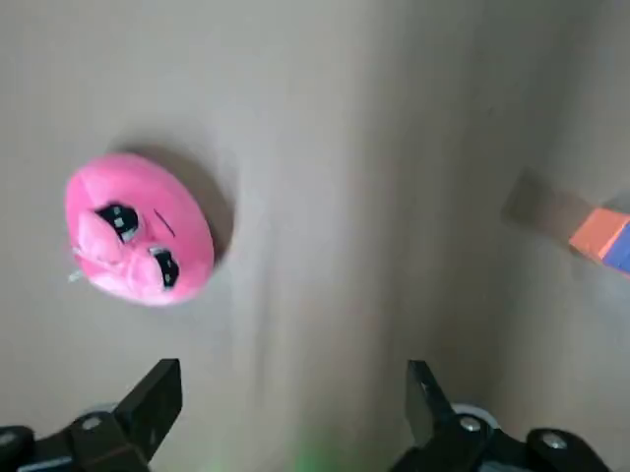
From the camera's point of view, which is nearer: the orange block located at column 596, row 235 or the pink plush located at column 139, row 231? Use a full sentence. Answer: The nearer to the camera, of the orange block located at column 596, row 235 and the pink plush located at column 139, row 231, is the pink plush.
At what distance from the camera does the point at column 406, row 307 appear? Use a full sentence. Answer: In camera coordinates, the point at column 406, row 307 has a depth of 57cm.
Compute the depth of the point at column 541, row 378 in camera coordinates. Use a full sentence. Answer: The point at column 541, row 378 has a depth from the camera of 60cm.
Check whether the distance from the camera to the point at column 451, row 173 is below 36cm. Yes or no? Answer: no
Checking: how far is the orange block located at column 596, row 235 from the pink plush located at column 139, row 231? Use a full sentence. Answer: The estimated distance from the pink plush located at column 139, row 231 to the orange block located at column 596, row 235 is 56cm.
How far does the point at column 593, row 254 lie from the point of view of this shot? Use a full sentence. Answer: The depth of the point at column 593, row 254 is 50cm.
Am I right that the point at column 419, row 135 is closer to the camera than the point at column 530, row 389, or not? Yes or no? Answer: yes
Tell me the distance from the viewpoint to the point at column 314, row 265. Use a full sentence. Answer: Seen from the camera, the point at column 314, row 265 lies at a depth of 55cm.
